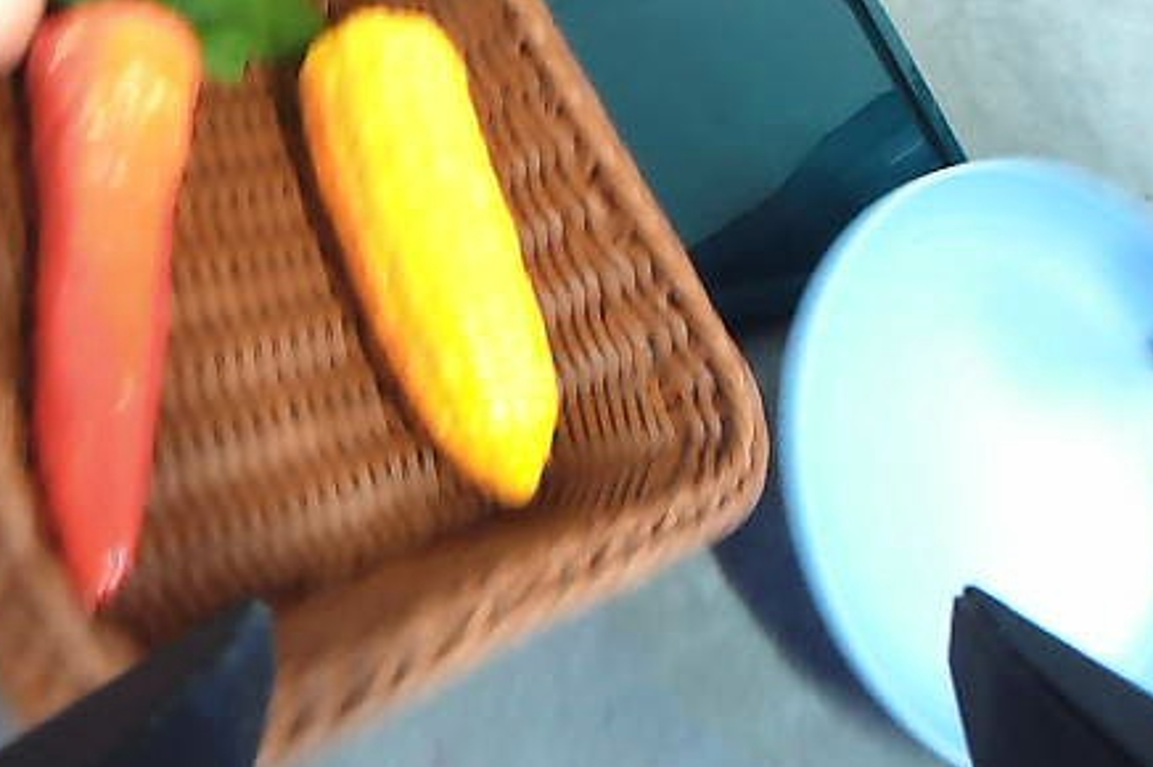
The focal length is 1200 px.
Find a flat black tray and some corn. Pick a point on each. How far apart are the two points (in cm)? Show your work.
Flat black tray: pixel (728, 99), depth: about 49.3 cm
Corn: pixel (429, 244), depth: about 31.3 cm
Offset in the image plane: about 12.0 cm
Depth offset = 49.3 - 31.3 = 18.0 cm
Straight-line distance = sqrt(offset in the image plane^2 + depth offset^2) = sqrt(12.0^2 + 18.0^2) = 21.6 cm
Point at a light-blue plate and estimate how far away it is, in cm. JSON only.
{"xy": [1019, 445], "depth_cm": 43.2}
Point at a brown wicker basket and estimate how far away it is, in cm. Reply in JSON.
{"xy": [636, 323], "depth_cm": 34.0}
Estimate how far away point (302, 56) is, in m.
0.358
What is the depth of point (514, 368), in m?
0.313
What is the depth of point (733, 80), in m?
0.501
